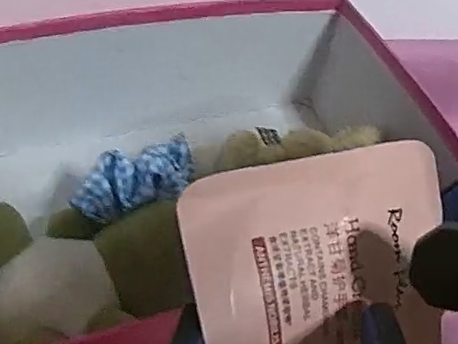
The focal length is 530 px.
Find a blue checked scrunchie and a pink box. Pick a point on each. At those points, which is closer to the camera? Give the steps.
Blue checked scrunchie: at (123, 185), depth ~ 23.6 cm
Pink box: at (4, 115), depth ~ 27.4 cm
Depths: 23.6 < 27.4
Answer: blue checked scrunchie
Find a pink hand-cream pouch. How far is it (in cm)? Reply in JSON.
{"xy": [289, 246], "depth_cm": 11.8}
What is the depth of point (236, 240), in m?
0.115
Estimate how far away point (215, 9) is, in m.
0.287
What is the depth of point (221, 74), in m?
0.331
